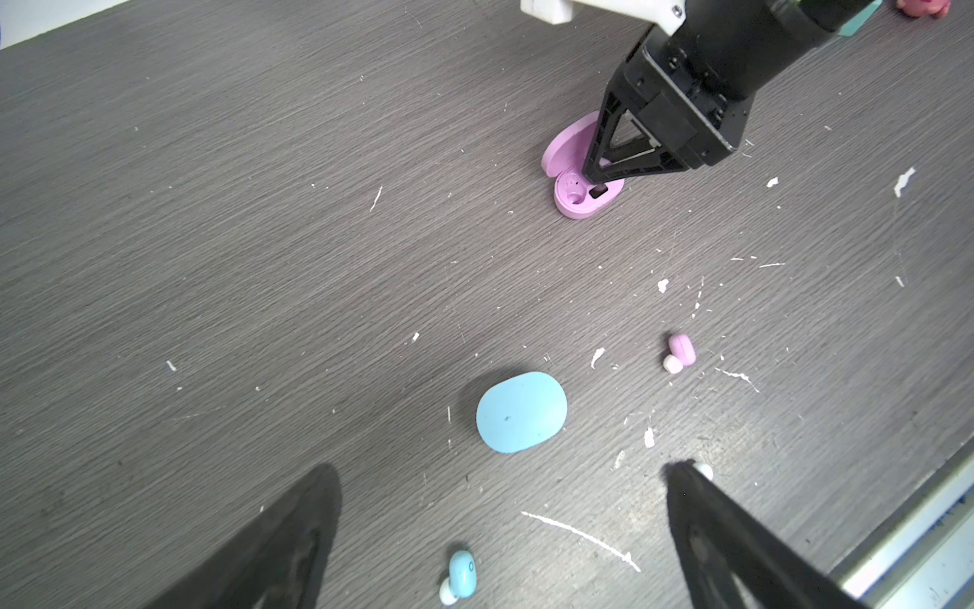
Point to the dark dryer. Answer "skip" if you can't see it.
skip
